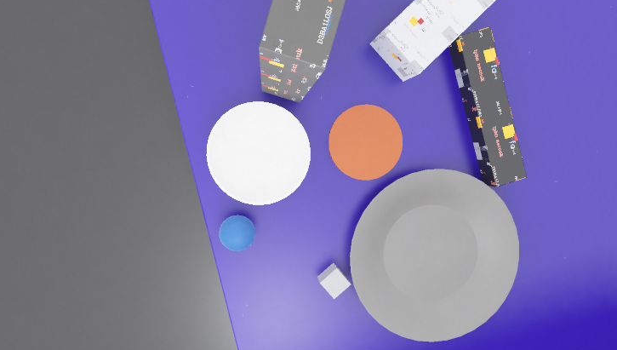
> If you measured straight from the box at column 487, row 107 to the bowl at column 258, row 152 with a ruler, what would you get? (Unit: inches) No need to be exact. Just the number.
12
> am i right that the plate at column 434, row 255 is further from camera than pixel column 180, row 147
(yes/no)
no
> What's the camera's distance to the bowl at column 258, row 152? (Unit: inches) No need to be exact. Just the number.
23
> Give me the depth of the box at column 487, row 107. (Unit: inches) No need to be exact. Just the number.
23
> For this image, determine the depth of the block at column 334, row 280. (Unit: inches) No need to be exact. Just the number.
23
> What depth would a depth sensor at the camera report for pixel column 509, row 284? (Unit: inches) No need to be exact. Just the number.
24
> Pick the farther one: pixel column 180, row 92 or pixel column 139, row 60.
pixel column 139, row 60
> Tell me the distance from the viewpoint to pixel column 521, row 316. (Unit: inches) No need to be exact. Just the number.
26
